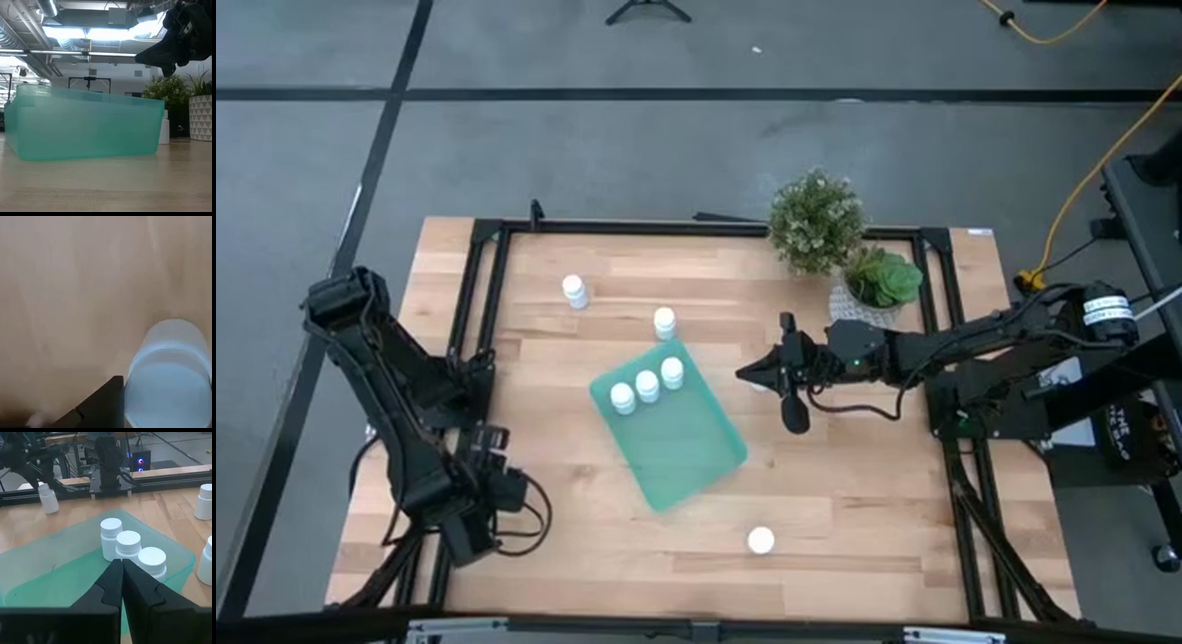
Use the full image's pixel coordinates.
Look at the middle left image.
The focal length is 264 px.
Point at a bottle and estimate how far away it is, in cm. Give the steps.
Pixel: (169, 391)
Opposite edges: (126, 381), (211, 381)
Size in the image = 211 - 126 = 85 px
True size: about 3.0 cm
Distance = focal length * true size / size in the image = 264 * 3.0 / 85 = 9.3 cm
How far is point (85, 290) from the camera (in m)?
0.161
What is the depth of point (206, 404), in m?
0.091
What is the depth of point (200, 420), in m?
0.093
